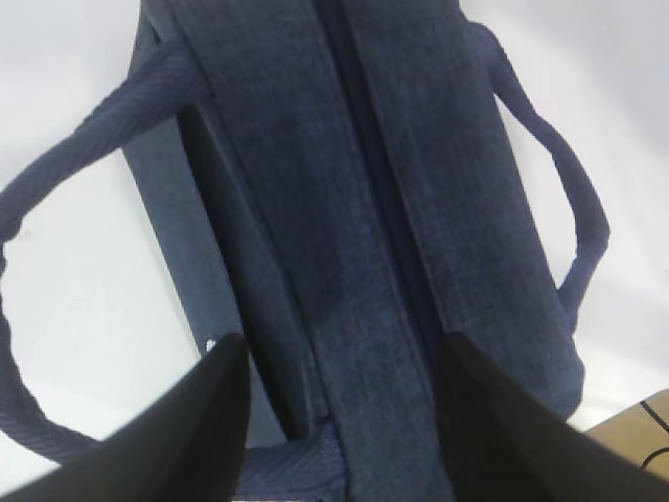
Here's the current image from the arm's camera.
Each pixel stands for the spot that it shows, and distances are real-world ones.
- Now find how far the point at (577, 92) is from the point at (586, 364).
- 0.216 m
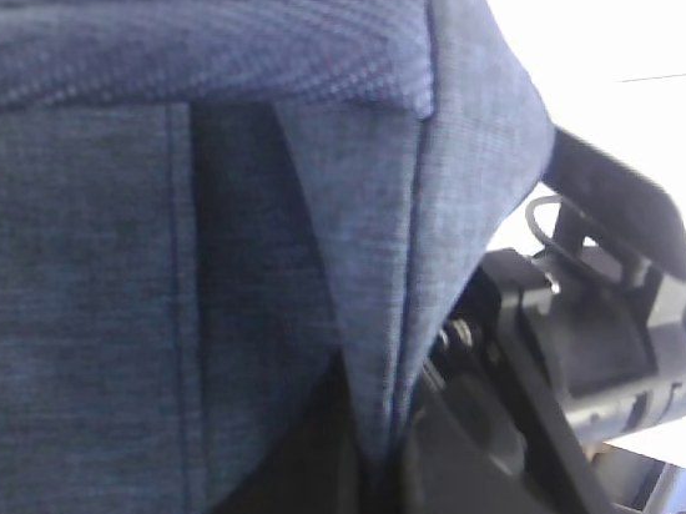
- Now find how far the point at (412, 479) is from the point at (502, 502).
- 0.011 m
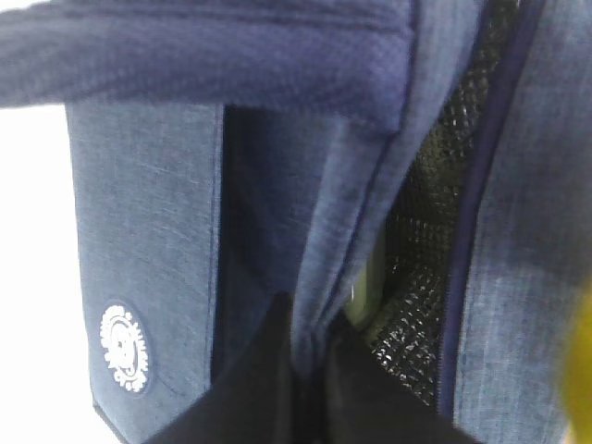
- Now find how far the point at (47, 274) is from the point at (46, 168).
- 0.053 m
